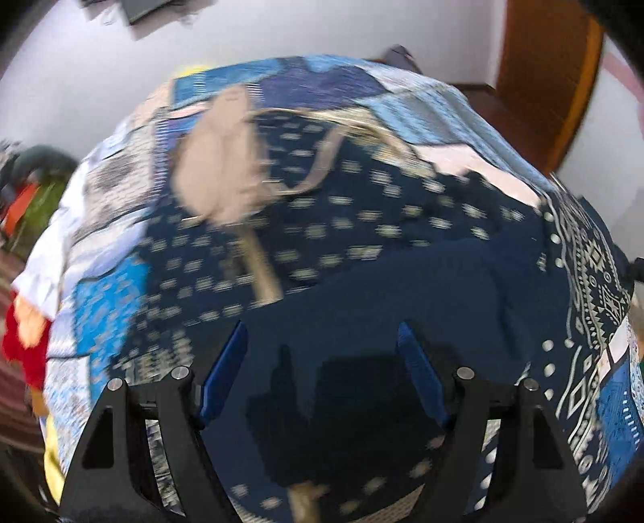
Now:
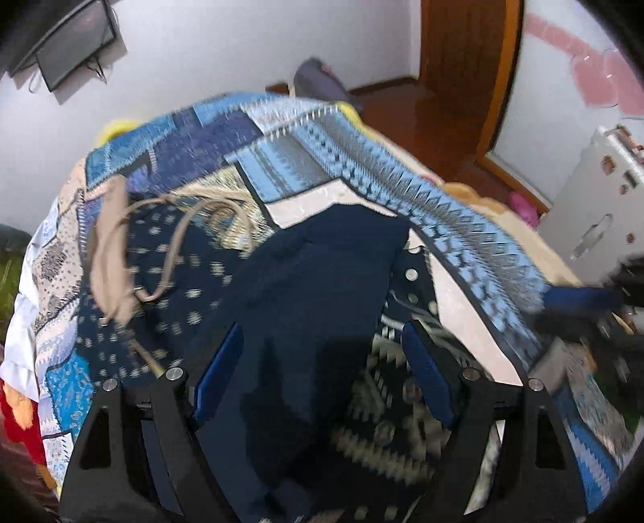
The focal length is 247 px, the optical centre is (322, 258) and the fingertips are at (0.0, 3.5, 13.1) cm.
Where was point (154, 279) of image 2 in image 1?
[292, 177]
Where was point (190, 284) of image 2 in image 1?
[337, 190]
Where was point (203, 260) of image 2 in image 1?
[362, 168]
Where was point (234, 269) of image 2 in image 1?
[399, 182]
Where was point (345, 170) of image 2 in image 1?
[471, 139]
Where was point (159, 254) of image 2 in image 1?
[295, 157]
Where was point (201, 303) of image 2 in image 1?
[351, 211]
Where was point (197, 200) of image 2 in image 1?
[336, 124]
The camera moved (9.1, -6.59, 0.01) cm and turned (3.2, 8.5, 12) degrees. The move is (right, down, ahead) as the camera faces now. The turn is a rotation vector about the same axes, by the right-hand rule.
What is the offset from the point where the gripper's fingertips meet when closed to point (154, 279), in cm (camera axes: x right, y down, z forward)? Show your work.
Match in image 1: (292, 177)
Lens distortion: too large to triangulate
Depth by eye ≈ 18.9 cm
Right of the camera ≈ -15.4 cm
Down from the camera ≈ 1.9 cm
Offset = (right, down, depth) − fingertips = (-15.4, 1.9, 18.9) − (0.0, 3.5, 13.1) = (-15.4, -1.6, 5.8) cm
Is that point where the fingertips would close? no
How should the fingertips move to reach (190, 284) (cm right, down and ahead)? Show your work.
Match in image 1: (337, 190)
Lens distortion: too large to triangulate
Depth by eye ≈ 19.1 cm
Right of the camera ≈ -11.4 cm
Down from the camera ≈ 2.2 cm
Offset = (right, down, depth) − fingertips = (-11.4, 2.2, 19.1) − (0.0, 3.5, 13.1) = (-11.4, -1.3, 6.0) cm
Is that point where the fingertips would close? no
